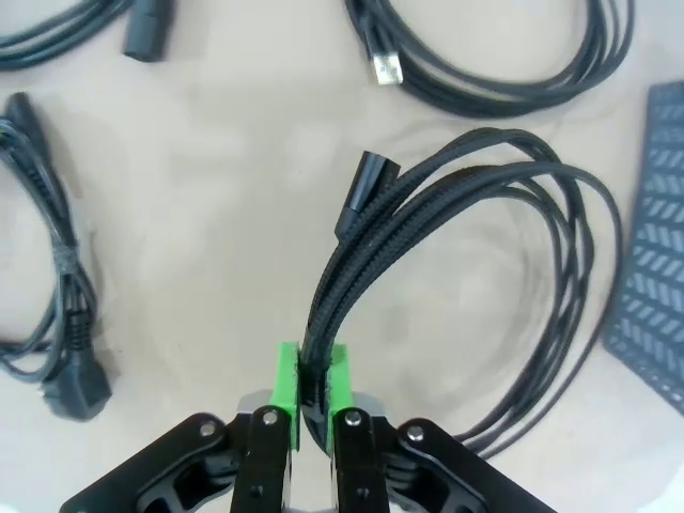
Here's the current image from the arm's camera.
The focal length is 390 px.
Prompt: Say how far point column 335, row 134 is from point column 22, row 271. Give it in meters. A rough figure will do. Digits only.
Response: 0.19

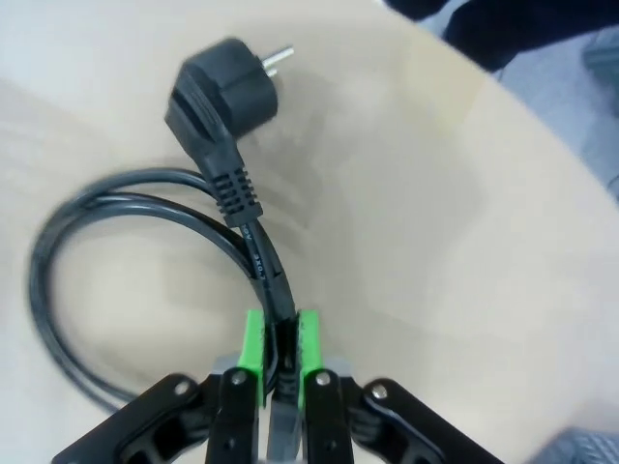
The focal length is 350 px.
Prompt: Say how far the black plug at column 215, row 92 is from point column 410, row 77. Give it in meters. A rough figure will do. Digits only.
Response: 0.09

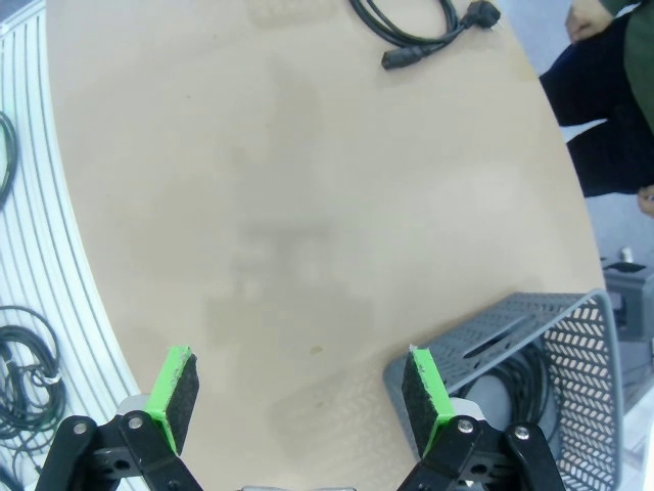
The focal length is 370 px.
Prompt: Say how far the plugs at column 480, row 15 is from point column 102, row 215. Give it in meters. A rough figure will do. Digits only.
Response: 0.50

